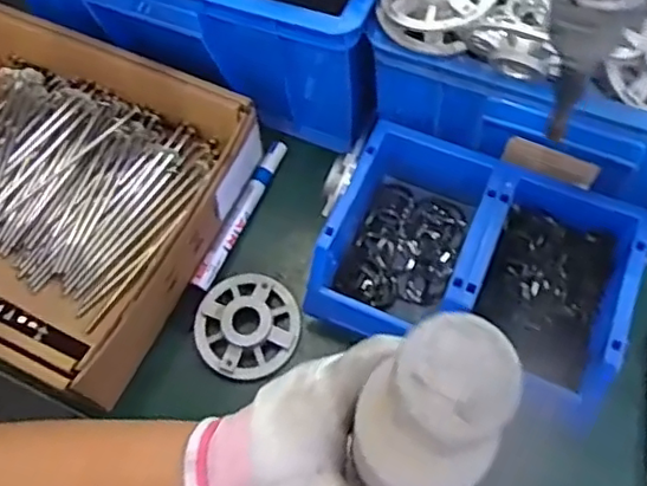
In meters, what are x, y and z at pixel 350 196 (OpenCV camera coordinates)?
(0.020, -0.036, 0.517)

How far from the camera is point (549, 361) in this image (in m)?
0.509

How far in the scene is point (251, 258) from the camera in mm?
593

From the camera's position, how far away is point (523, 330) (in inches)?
20.27

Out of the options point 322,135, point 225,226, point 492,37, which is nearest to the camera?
point 492,37

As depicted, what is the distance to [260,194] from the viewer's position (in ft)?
1.959

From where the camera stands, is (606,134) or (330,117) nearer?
(606,134)

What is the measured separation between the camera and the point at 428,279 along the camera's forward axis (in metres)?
0.554

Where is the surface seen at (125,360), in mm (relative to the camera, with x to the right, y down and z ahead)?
(-144, 83, 518)

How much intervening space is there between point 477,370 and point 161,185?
425 millimetres

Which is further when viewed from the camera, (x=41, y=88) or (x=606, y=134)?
(x=41, y=88)

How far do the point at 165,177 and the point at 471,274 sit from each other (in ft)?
0.857

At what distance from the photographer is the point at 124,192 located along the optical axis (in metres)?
0.564

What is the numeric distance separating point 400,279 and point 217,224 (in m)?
0.155

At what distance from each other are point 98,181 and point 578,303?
390 millimetres

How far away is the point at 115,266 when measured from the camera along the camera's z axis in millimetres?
530

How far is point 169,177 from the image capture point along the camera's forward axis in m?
0.571

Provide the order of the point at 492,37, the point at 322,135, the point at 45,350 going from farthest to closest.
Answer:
1. the point at 322,135
2. the point at 45,350
3. the point at 492,37

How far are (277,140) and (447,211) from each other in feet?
0.533

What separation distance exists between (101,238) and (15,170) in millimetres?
100

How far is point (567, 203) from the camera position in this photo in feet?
1.718

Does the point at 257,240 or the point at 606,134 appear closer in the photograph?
the point at 606,134

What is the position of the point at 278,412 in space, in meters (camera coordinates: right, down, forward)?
(-0.021, 0.075, 0.327)
